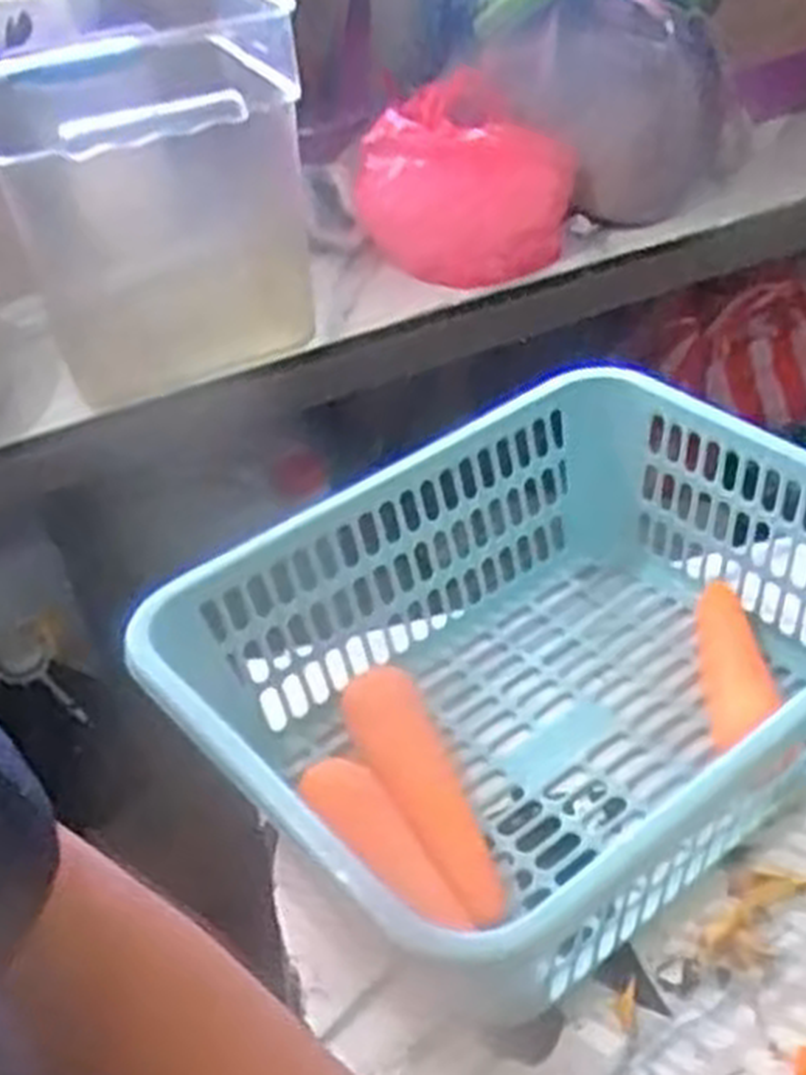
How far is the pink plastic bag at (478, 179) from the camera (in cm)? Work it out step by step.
Opposite edges: (354, 179), (574, 178)
True span ≈ 23.7 cm
Span in the image = √((574 - 354)² + (179 - 178)²) = 220 px
Focal length ≈ 1200 px
Distance = focal length · true span / span in the image = 1200 · 23.7 / 220 = 129.3 cm
